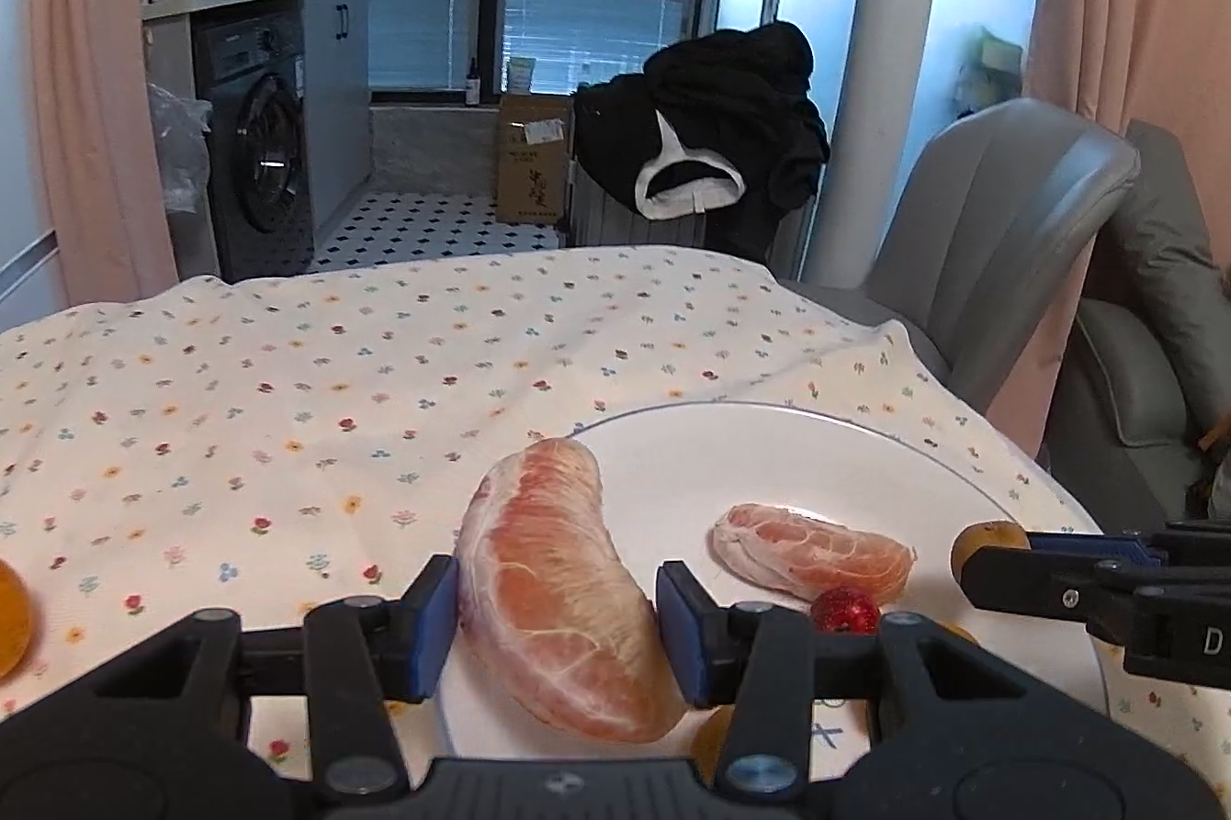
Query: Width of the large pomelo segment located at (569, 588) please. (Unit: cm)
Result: My estimate is 3.8 cm.
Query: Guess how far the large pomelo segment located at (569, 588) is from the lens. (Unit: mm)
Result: I'd say 140 mm.
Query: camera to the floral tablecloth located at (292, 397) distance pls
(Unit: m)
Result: It's about 0.299 m away.
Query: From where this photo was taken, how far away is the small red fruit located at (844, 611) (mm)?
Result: I'd estimate 195 mm.
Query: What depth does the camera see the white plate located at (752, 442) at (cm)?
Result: Approximately 25.0 cm.
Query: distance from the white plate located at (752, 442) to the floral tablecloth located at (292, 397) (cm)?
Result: Roughly 20.2 cm.
